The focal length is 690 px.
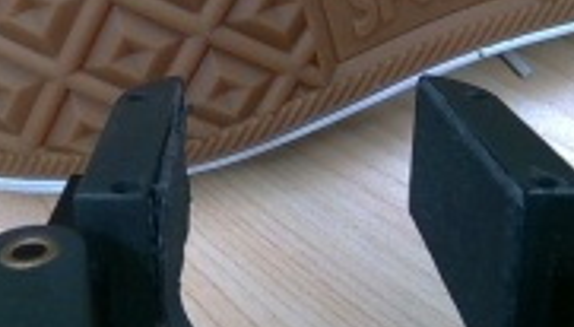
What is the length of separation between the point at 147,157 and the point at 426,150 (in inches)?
1.56

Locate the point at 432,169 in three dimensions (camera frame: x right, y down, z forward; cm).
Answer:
(2.0, 0.1, 9.6)

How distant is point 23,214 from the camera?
0.18 metres

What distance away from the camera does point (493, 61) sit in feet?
0.66

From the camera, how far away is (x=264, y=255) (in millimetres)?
183

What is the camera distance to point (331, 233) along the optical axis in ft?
0.61

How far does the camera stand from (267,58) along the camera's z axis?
0.16m

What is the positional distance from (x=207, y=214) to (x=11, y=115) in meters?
0.06

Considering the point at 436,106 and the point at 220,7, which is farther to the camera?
the point at 220,7

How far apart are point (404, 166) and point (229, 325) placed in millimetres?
62

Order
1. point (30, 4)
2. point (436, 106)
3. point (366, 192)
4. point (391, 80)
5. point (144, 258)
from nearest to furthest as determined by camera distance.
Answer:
point (144, 258) → point (436, 106) → point (30, 4) → point (391, 80) → point (366, 192)

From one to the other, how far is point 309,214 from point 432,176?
0.09 metres

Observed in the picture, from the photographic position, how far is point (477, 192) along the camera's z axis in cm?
8.3

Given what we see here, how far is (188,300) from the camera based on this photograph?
0.588 ft

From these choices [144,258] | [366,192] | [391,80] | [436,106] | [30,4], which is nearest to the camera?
[144,258]

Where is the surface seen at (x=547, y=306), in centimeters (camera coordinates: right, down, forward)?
(2.8, 1.5, 7.9)

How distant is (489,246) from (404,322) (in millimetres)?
102

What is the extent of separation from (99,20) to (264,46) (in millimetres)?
37

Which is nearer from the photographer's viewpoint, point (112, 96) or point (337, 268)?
point (112, 96)

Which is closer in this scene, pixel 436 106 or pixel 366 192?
pixel 436 106

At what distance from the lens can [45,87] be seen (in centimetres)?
15.4

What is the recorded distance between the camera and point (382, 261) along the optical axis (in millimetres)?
183

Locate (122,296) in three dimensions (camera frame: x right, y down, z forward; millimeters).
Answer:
(-18, 14, 76)
